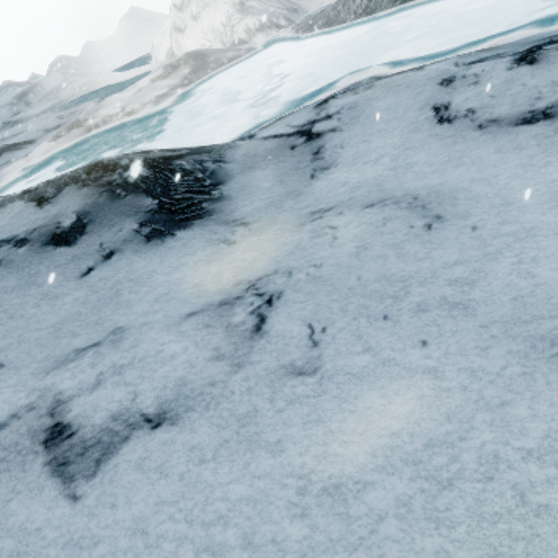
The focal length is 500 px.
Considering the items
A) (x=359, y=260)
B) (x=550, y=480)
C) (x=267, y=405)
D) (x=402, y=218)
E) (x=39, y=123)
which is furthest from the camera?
(x=39, y=123)

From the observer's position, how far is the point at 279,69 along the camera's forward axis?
15.2 m

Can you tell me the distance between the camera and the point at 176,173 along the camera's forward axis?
6.88m

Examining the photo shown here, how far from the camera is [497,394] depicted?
2251mm

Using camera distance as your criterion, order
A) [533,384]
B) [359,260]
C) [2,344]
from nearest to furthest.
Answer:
[533,384] → [359,260] → [2,344]

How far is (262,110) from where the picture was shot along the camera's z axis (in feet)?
37.2

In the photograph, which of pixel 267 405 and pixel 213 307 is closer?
pixel 267 405

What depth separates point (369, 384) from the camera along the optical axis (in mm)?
2594

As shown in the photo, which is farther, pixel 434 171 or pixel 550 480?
pixel 434 171

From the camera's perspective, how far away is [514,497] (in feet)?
5.91

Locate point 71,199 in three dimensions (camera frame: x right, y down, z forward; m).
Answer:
(-2.65, -0.98, 6.71)

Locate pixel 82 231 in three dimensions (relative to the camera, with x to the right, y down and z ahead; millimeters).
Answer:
(-2269, -523, 6008)

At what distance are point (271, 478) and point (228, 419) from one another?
531 millimetres

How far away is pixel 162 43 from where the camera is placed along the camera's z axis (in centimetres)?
2853

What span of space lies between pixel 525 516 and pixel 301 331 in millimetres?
1701

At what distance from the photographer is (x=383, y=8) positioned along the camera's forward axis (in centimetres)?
1507

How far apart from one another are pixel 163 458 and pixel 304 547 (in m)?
1.05

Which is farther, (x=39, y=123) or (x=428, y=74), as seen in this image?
(x=39, y=123)

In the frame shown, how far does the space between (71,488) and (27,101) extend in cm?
4473

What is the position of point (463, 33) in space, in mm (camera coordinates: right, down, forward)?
(3757, -4905, 10600)

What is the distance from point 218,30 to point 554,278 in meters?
22.4

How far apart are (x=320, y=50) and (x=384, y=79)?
28.2 feet

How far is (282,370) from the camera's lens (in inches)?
115
